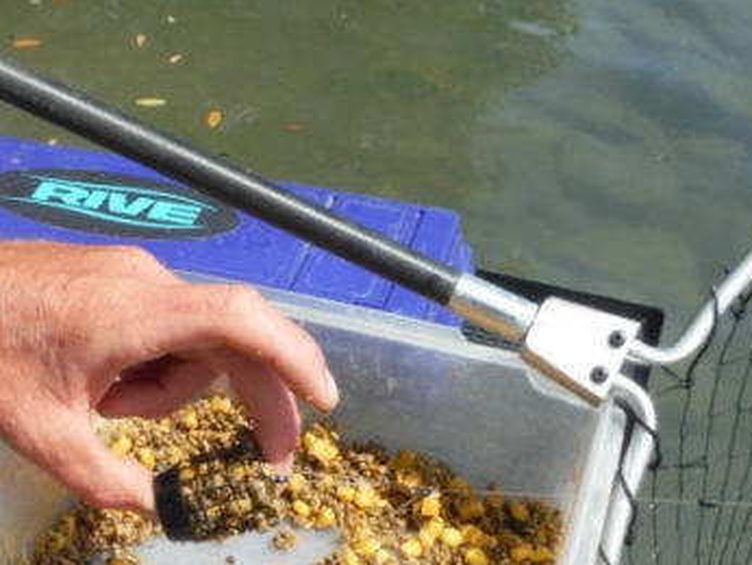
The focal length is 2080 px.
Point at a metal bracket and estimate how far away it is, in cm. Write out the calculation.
Location: (553, 333)
Edges: (453, 290), (624, 363)
Apparent size = sqrt((624 - 453)^2 + (363 - 290)^2) = 186 px
Physical size ≈ 6.5 cm
Distance from the camera = focal length * physical size / apparent size = 2080 * 6.5 / 186 = 72.7 cm
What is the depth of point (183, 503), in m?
0.833
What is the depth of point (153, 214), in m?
1.022
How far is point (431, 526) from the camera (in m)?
0.907
